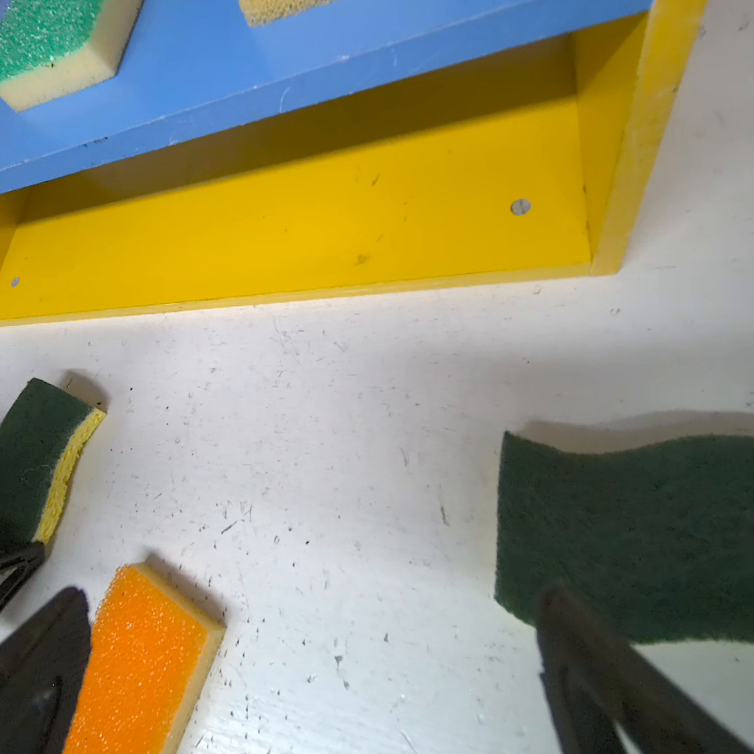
Operator: In the camera image, which way does the gripper travel when it goes straight from the dark green sponge at pixel (706, 536) over to the orange-topped sponge at pixel (156, 640): left or right?
Robot: Left.
Operator: Would sliding the green-topped sponge at pixel (58, 45) rightward in the image start closing the horizontal gap to the dark green sponge at pixel (706, 536)?
Robot: Yes.
Operator: Which of the dark green sponge at pixel (706, 536) or the green-topped sponge at pixel (58, 45) sits with a smaller gap to the image's lower border?
Robot: The dark green sponge.
Operator: Advising a photographer using on-camera flash on two matching objects: which risks being underexposed, the orange-topped sponge at pixel (156, 640) or the dark green sponge at pixel (706, 536)?
Robot: The orange-topped sponge.
